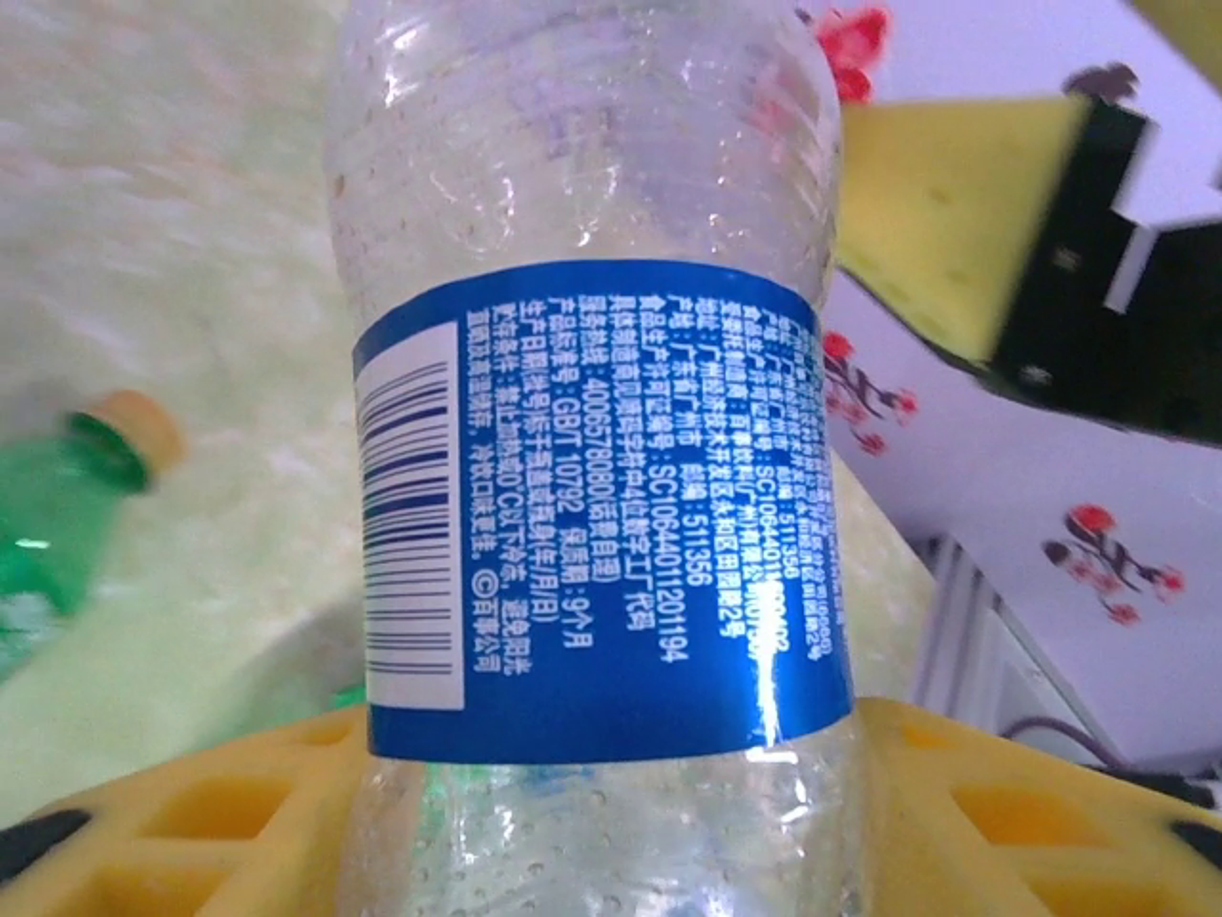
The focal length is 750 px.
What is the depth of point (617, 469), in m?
0.06
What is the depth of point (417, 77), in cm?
7.5
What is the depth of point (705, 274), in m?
0.07
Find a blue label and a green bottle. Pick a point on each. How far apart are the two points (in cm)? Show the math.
Blue label: at (604, 577), depth ≈ 6.1 cm
Green bottle: at (65, 482), depth ≈ 20.8 cm
Gap across the image ≈ 15.2 cm
Depth gap = 20.8 - 6.1 = 14.7 cm
Distance = √(gap across the image² + depth gap²) = √(15.2² + 14.7²) = 21.1 cm
